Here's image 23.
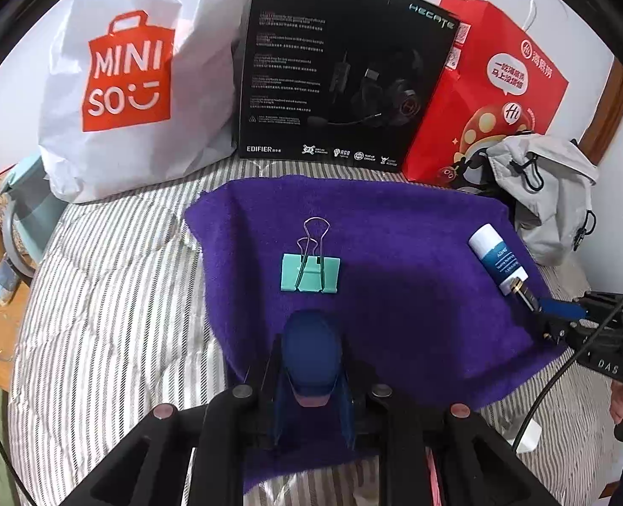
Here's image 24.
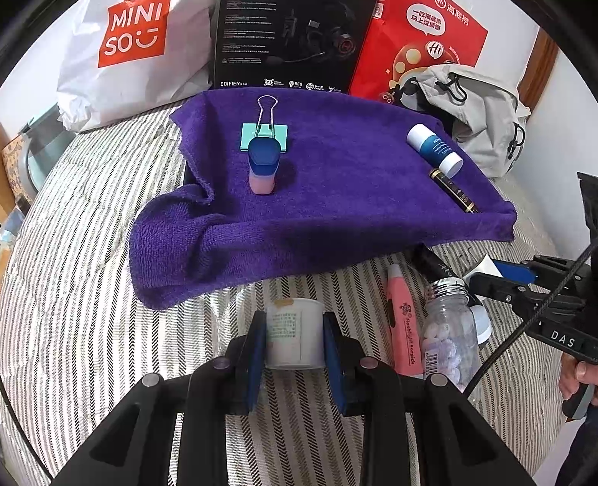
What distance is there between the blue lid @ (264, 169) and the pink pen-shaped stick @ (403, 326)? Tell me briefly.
Approximately 5.2 in.
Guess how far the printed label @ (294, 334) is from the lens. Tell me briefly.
3.8 in, roughly.
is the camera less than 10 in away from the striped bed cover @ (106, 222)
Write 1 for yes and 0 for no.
1
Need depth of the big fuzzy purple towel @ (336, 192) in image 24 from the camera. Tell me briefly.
Around 7.4 in.
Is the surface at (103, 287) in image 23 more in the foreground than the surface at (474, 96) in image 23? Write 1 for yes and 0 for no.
1
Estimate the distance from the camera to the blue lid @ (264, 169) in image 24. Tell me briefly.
Maybe 5.8 in.
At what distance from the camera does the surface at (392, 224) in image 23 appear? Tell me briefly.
About 9.9 in.
